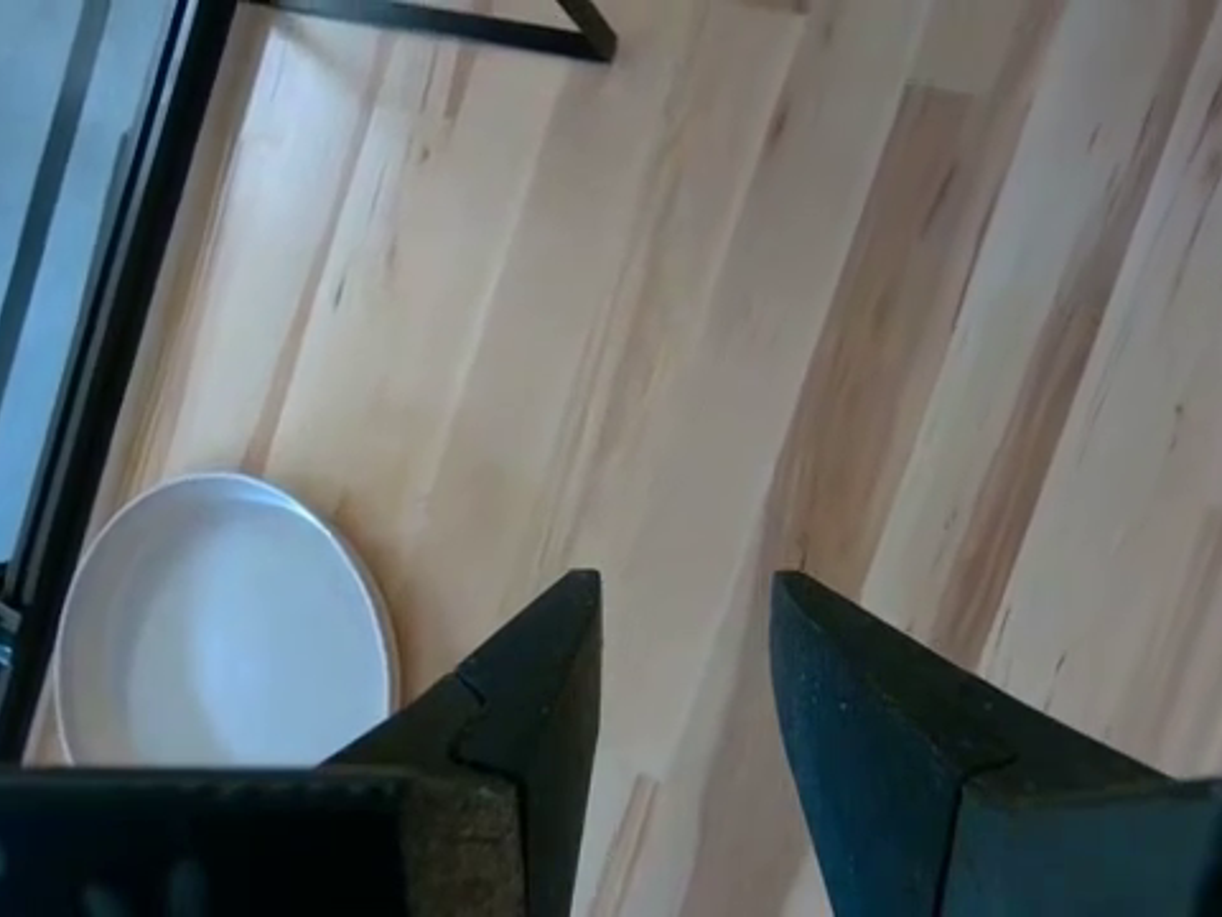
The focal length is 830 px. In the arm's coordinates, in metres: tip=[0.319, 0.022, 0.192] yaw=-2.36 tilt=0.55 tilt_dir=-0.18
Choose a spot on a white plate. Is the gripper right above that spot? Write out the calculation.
White plate: pixel (222, 645)
Spot straight below the gripper: (835, 568)
Gap right in the image ≈ -0.277 m
Gap up in the image ≈ -0.039 m
Image right, in the arm's axes = (cos(yaw), sin(yaw)) = (cos(-2.36), sin(-2.36)) = (-0.710, -0.704)
Image up, in the arm's axes = (-sin(yaw), cos(yaw)) = (0.704, -0.710)
Move = gap right × image right + gap up × image up = -0.277 × (-0.710, -0.704) + (-0.039) × (0.704, -0.710) = (0.169, 0.223) m
Target = tip + move = (0.319, 0.022) + (0.169, 0.223) = (0.488, 0.245) m
Length of the move = √(0.169² + 0.223²) = 0.280 m
Lined up (within 0.02 m)? 0.280 ≥ 0.02, so no
